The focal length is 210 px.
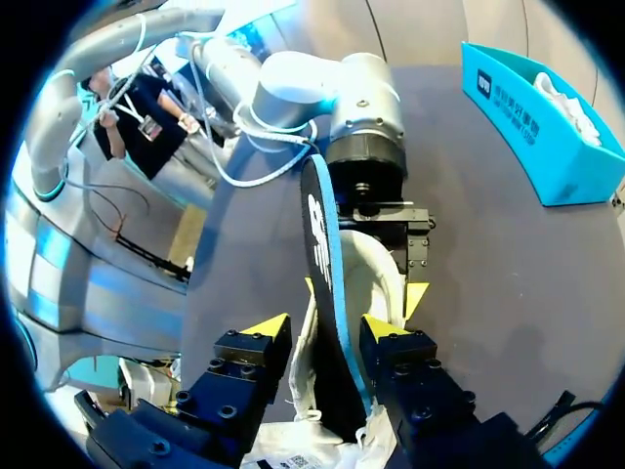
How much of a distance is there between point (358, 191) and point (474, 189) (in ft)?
0.653

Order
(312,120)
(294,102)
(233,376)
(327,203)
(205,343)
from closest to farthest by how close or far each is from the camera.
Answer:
(233,376), (327,203), (294,102), (205,343), (312,120)

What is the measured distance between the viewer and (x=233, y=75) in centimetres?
24.9

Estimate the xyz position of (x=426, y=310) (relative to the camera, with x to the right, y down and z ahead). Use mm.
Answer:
(110, 77, 198)

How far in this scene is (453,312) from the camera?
0.185 metres

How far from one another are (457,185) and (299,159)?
0.923 ft

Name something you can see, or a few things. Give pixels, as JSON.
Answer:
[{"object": "insole", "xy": [326, 265]}]

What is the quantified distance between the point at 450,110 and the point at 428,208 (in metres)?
0.269

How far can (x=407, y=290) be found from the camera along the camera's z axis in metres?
0.173

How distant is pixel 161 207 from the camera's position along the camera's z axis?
1.709 metres

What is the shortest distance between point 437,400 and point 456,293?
0.181 meters

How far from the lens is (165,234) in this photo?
5.724 feet

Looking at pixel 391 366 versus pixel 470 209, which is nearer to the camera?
pixel 391 366

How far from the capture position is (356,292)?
0.145 metres

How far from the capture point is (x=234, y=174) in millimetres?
441

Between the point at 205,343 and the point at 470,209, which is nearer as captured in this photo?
the point at 470,209

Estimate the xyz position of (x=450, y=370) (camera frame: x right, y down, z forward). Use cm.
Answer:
(13.4, 14.0, 15.8)

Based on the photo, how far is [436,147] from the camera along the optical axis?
0.282m
